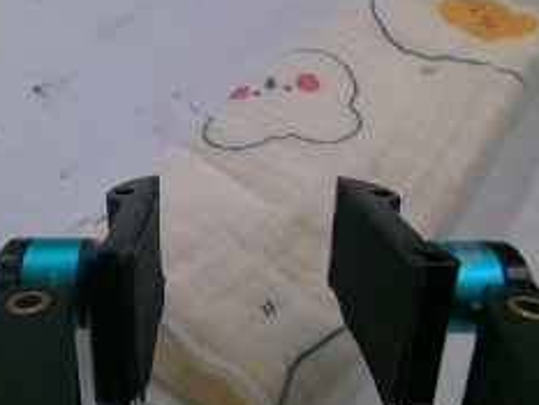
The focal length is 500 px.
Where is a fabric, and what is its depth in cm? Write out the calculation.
Position in the image: (385, 105)
Endpoints: (244, 86), (449, 207)
Size in pixels = √((449 − 244)² + (207 − 86)²) = 238 px
Real size ≈ 7.3 cm
Depth = focal length × real size / size in pixels = 500 × 7.3 / 238 = 15.3 cm
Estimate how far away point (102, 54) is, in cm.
20.8
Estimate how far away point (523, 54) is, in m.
0.18
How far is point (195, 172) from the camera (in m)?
0.14
